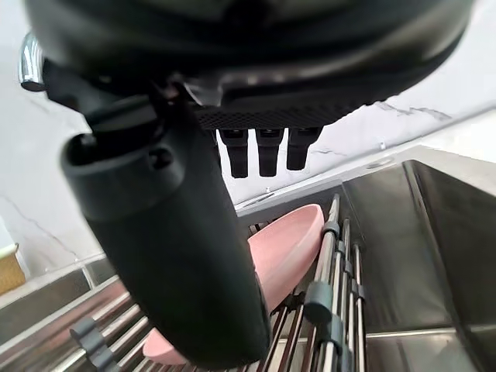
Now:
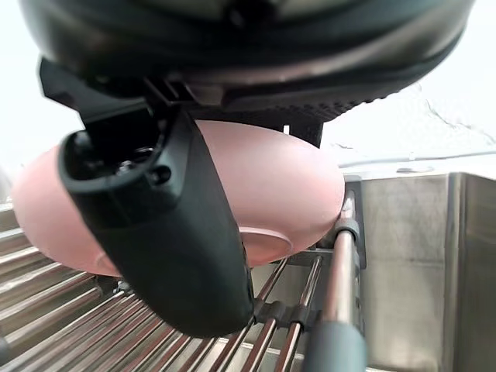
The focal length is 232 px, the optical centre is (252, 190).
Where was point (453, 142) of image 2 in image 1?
[421, 125]
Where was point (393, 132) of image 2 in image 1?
[368, 129]
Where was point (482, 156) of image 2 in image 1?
[449, 131]
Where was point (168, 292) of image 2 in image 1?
on the gripper
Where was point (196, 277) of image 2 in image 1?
on the gripper
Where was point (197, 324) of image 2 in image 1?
on the gripper
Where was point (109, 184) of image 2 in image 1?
on the gripper
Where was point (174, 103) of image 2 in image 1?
on the gripper
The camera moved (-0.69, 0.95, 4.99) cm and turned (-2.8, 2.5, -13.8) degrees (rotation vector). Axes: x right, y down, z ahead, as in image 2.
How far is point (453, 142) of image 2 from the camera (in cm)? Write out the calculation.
Match in image 1: (421, 125)
Lens distortion: small
Without the rotation = (421, 125) rotated by (2.8, -2.5, 13.8) degrees = (419, 155)
Disparity in x = 419 - 453 = -34 px
Pixels from centre = 419 - 252 = 167 px
Depth = (focal length * move right - pixels from centre * move ahead) / disparity = (232 * (-0.69) - 167 * 4.99) / (-34) = (-160.08 - 833.33) / (-34) = -993.41 / (-34) = 29.2 cm
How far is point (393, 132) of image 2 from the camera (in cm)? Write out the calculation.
Match in image 1: (368, 129)
Lens distortion: small
Without the rotation = (368, 129) rotated by (2.8, -2.5, 13.8) degrees = (369, 146)
Disparity in x = 369 - 393 = -24 px
Pixels from centre = 369 - 252 = 117 px
Depth = (focal length * move right - pixels from centre * move ahead) / disparity = (232 * (-0.69) - 117 * 4.99) / (-24) = (-160.08 - 583.83) / (-24) = -743.91 / (-24) = 31.0 cm
